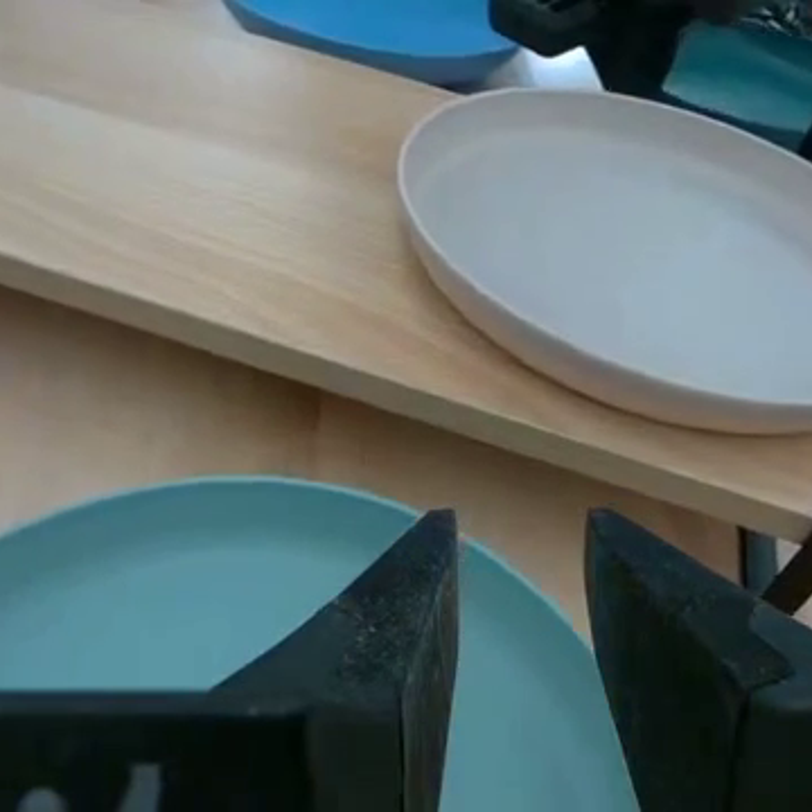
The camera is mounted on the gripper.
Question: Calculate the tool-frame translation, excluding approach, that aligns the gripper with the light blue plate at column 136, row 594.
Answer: left by 9.5 centimeters / down by 5.5 centimeters

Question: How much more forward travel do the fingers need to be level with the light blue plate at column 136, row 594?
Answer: approximately 6.3 centimeters

